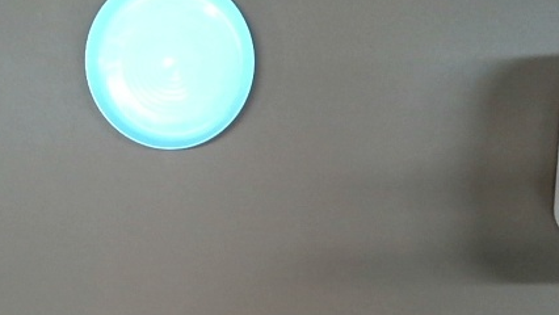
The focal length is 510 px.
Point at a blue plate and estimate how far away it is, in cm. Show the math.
Position in the image: (169, 45)
Edge pixels: (85, 61), (253, 61)
Size in the image = 253 - 85 = 168 px
Actual size: about 18.4 cm
Distance = focal length * actual size / size in the image = 510 * 18.4 / 168 = 55.9 cm
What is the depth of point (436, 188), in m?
0.581
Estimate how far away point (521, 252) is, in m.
0.590
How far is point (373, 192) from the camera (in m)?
0.585
